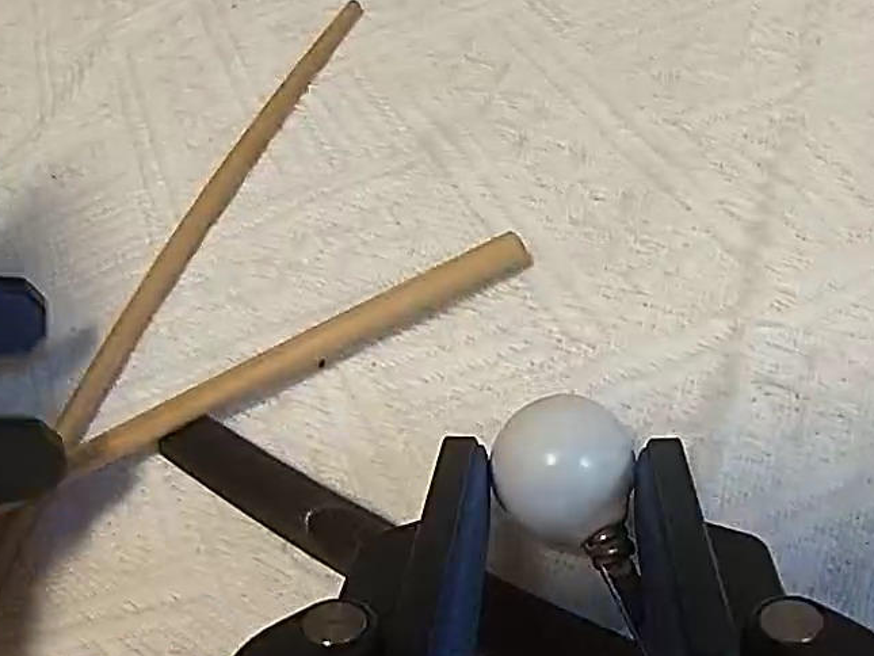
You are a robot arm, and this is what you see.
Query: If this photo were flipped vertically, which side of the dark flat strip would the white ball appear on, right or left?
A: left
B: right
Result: B
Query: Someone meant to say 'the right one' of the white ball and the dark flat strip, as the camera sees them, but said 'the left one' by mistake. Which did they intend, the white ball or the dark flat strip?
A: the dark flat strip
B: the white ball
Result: B
